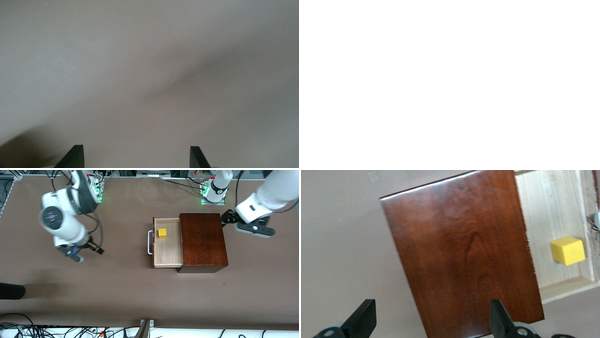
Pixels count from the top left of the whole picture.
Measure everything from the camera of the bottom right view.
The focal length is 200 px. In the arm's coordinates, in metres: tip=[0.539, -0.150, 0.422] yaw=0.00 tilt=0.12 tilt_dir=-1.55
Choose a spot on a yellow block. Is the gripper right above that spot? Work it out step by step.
Yellow block: at (568, 251)
Going straight down, the gripper lands at: (439, 240)
Error right in the image ~ 0.292 m
Error up in the image ~ -0.049 m
Image right, in the arm's axes = (cos(yaw), sin(yaw)) = (cos(0.00), sin(0.00)) = (1.000, 0.000)
Image up, in the arm's axes = (-sin(yaw), cos(yaw)) = (0.000, 1.000)
Move = error right * image right + error up * image up = 0.292 * (1.000, 0.000) + (-0.049) * (0.000, 1.000) = (0.292, -0.049) m
New position = tip + move = (0.539, -0.150) + (0.292, -0.049) = (0.831, -0.199) m
Distance to move = sqrt(0.292**2 + (-0.049)**2) = 0.296 m
Lined up (within 0.02 m)? 0.296 >= 0.02, so no
